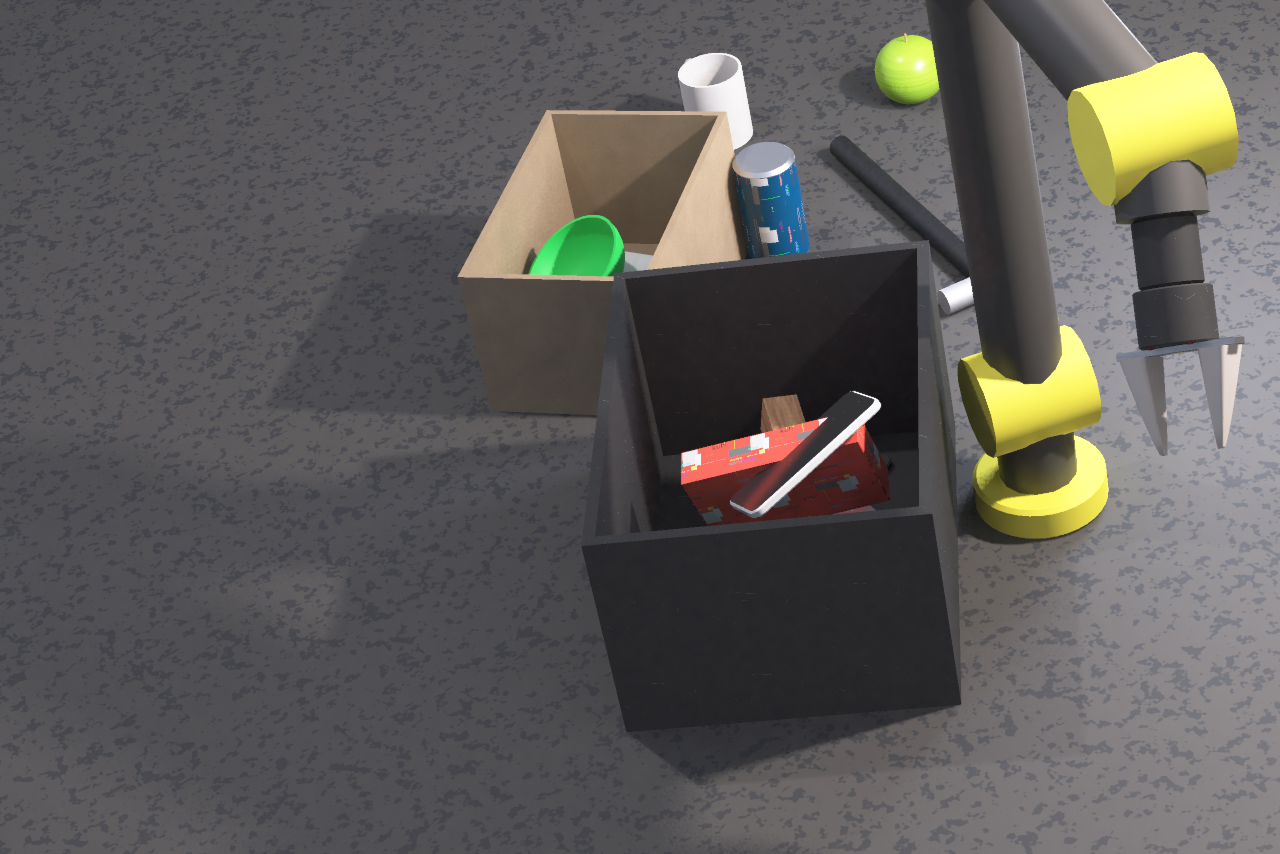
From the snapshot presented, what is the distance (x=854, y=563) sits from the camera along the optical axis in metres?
2.688

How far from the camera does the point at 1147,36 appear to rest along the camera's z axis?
3.586 m

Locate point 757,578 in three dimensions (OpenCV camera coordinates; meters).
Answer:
(0.100, 0.130, 2.705)

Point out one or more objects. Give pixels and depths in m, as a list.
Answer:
- box (814, 495): 2.865 m
- hammer (913, 217): 3.346 m

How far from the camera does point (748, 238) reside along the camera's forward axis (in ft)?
10.980

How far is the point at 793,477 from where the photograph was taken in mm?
2775

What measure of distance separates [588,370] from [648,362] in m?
0.127

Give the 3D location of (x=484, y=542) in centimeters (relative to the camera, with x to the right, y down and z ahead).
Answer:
(-15.1, 11.2, 307.5)

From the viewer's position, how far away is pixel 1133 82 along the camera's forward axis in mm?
2450

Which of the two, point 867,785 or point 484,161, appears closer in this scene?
point 867,785

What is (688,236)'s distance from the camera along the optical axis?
3.190 meters

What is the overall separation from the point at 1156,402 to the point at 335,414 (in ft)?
3.548

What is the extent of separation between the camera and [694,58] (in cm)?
355.0

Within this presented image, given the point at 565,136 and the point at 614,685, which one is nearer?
the point at 614,685

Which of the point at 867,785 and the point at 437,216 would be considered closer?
the point at 867,785

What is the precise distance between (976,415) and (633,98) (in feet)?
2.979

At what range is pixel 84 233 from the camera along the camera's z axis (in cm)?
364.9

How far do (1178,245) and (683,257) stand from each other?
81.8cm
